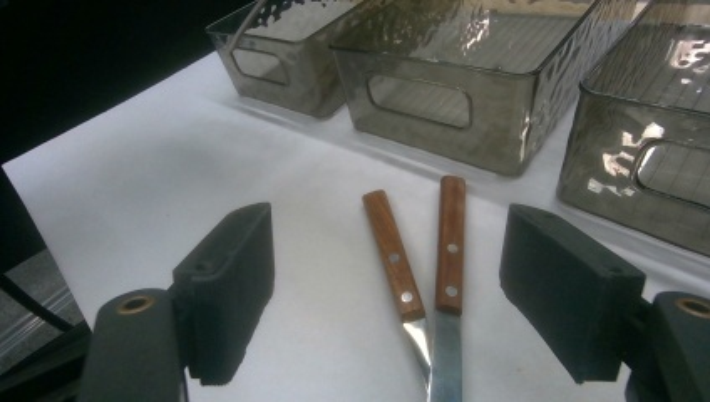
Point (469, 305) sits 19.1 cm from the camera.
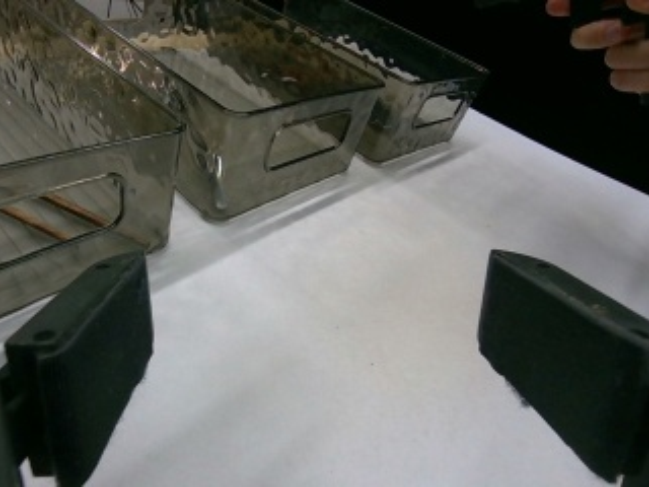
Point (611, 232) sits 43.4 cm from the camera.
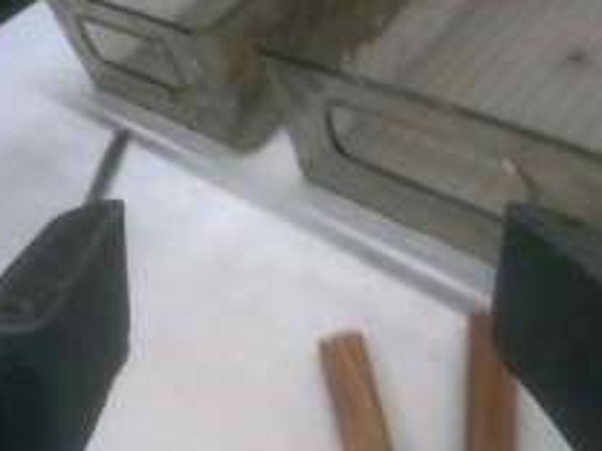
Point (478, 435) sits 20.1 cm from the camera.
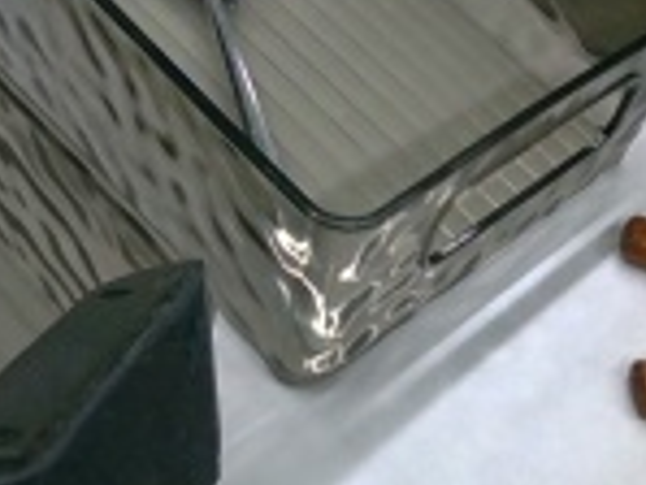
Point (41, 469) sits 6.8 cm from the camera.
